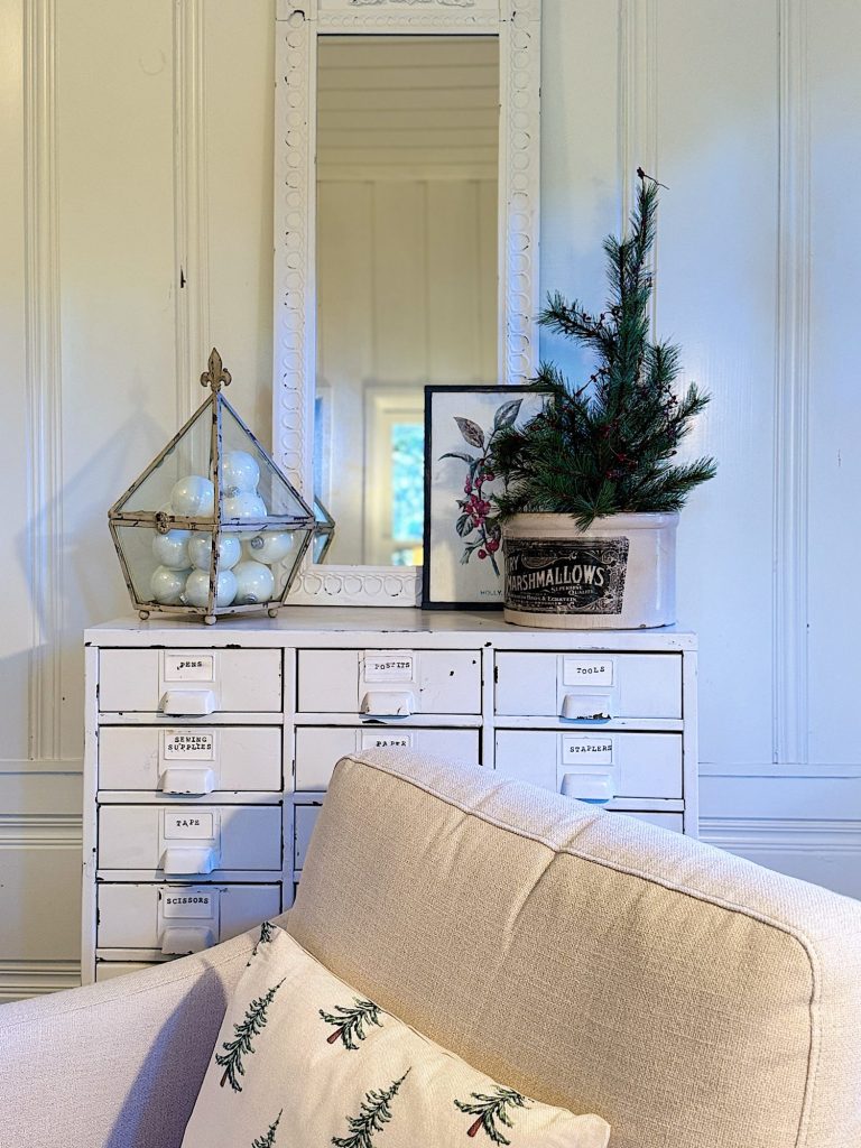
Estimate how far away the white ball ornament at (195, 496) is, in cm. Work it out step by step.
Edge pixels: (171, 496), (214, 496)
Real size: about 7.0 cm
Apparent size = 214 - 171 = 43 px
Focal length: about 970 px
Distance from the camera = focal length * real size / apparent size = 970 * 7.0 / 43 = 157.9 cm
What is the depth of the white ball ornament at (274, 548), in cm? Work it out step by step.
Edge pixels: (248, 548), (293, 548)
Real size: about 7.7 cm
Apparent size = 293 - 248 = 45 px
Distance from the camera = focal length * real size / apparent size = 970 * 7.7 / 45 = 166.0 cm
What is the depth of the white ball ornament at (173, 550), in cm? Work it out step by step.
Edge pixels: (172, 529), (173, 570)
Real size: about 6.7 cm
Apparent size = sqrt((173 - 172)^2 + (570 - 529)^2) = 41 px
Distance from the camera = focal length * real size / apparent size = 970 * 6.7 / 41 = 158.5 cm
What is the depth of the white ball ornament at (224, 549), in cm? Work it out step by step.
Edge pixels: (187, 552), (242, 552)
Real size: about 8.9 cm
Apparent size = 242 - 187 = 55 px
Distance from the camera = focal length * real size / apparent size = 970 * 8.9 / 55 = 157.0 cm
